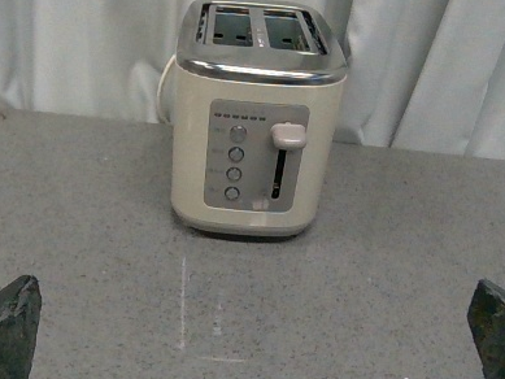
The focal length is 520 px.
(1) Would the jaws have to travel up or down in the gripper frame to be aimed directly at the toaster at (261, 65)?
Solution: Go down.
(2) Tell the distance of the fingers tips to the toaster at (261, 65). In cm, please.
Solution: About 35.0 centimeters from the toaster at (261, 65).
